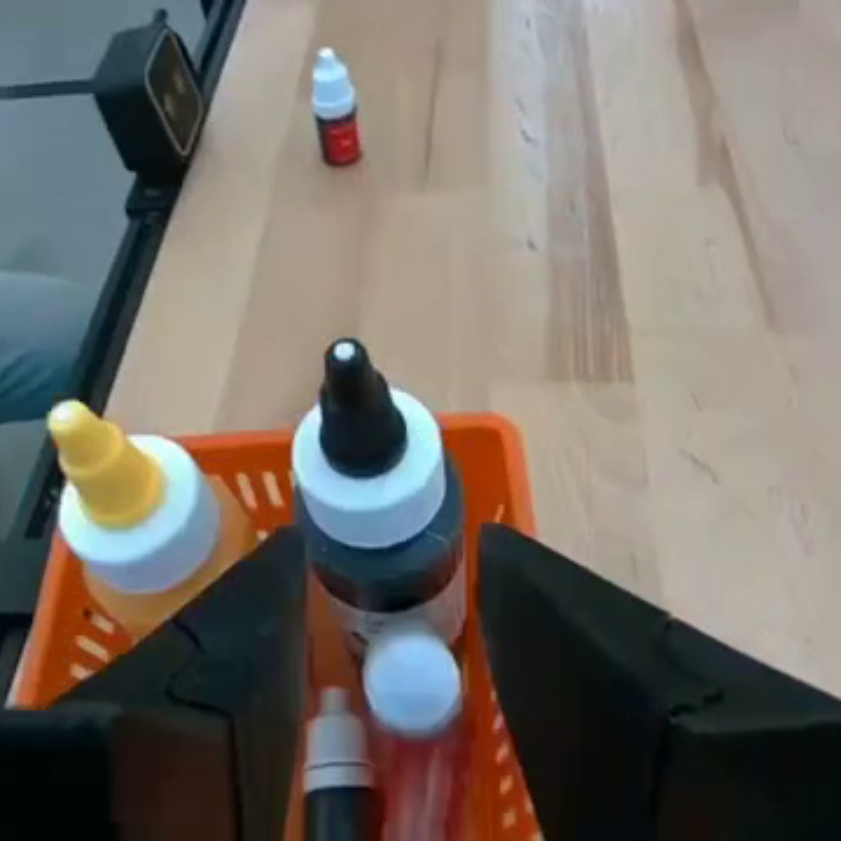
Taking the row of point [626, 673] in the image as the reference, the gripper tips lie above it.
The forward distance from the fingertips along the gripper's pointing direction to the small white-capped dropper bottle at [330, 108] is 24.4 cm.
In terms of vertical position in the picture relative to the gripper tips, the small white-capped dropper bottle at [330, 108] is further up.
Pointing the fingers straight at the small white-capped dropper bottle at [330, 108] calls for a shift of 0.5 cm left and 6.9 cm up.
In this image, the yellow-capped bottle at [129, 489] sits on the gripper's left.
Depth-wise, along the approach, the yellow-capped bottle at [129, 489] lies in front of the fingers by 2.2 cm.
